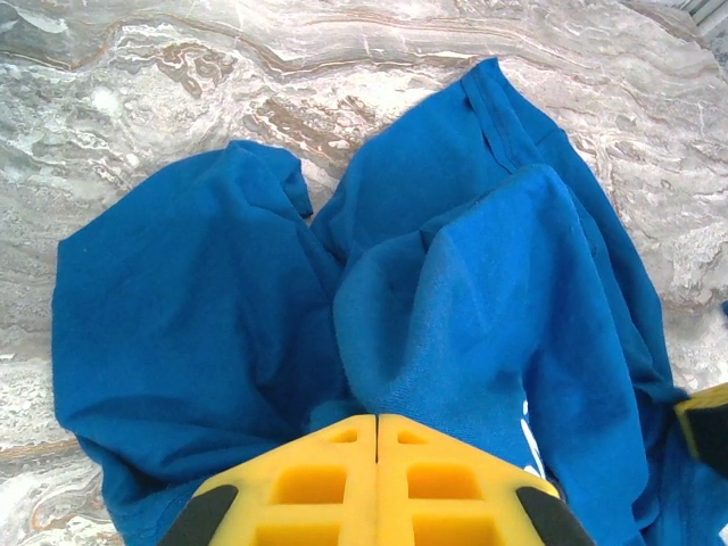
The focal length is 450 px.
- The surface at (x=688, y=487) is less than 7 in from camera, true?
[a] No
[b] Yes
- a
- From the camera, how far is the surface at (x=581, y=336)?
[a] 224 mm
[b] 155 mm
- a
